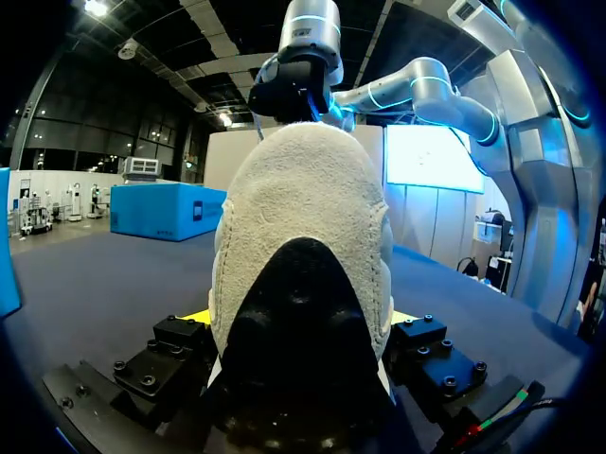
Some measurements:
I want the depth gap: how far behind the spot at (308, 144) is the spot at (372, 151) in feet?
6.3 feet.

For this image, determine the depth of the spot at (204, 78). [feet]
12.7 feet.

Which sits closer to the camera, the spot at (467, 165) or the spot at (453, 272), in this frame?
The spot at (453, 272).

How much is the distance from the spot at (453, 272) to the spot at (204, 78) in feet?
20.9 feet.

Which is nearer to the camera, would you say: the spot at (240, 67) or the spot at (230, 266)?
The spot at (230, 266).

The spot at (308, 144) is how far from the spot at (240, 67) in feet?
18.9 feet.

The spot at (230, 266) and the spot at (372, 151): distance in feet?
7.5 feet.

